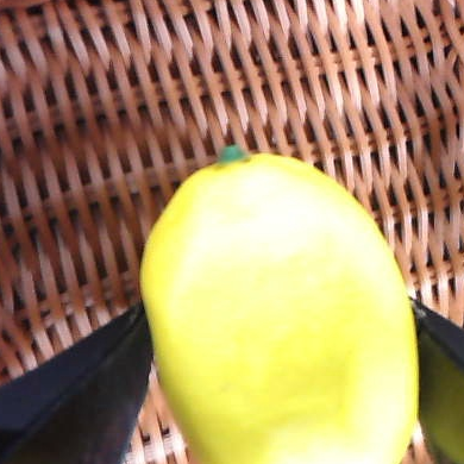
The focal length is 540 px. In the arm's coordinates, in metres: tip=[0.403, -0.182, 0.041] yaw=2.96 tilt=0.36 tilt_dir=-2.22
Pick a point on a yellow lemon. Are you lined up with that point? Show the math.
Yellow lemon: pixel (280, 334)
Where the gripper would land: (277, 314)
Error right in the picture ≈ -0.005 m
Error up in the picture ≈ 0.004 m
Picture right, in the arm's axes = (cos(yaw), sin(yaw)) = (cos(2.96), sin(2.96)) = (-0.984, 0.181)
Picture up, in the arm's axes = (-sin(yaw), cos(yaw)) = (-0.181, -0.984)
Move = error right × picture right + error up × picture up = -0.005 × (-0.984, 0.181) + 0.004 × (-0.181, -0.984) = (0.004, -0.005) m
New position = tip + move = (0.403, -0.182) + (0.004, -0.005) = (0.407, -0.187) m
Length of the move = √(0.004² + (-0.005)²) = 0.006 m
Lined up (within 0.02 m)? 0.006 < 0.02, so yes
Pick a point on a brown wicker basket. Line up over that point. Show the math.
Brown wicker basket: pixel (422, 99)
Where the gripper would land: (277, 314)
Error right in the picture ≈ 0.046 m
Error up in the picture ≈ 0.057 m
Picture right, in the arm's axes = (cos(yaw), sin(yaw)) = (cos(2.96), sin(2.96)) = (-0.984, 0.181)
Picture up, in the arm's axes = (-sin(yaw), cos(yaw)) = (-0.181, -0.984)
Move = error right × picture right + error up × picture up = 0.046 × (-0.984, 0.181) + 0.057 × (-0.181, -0.984) = (-0.056, -0.048) m
New position = tip + move = (0.403, -0.182) + (-0.056, -0.048) = (0.347, -0.230) m
Length of the move = √((-0.056)² + (-0.048)²) = 0.074 m
Already lined up (within 0.02 m)? 0.074 ≥ 0.02, so no
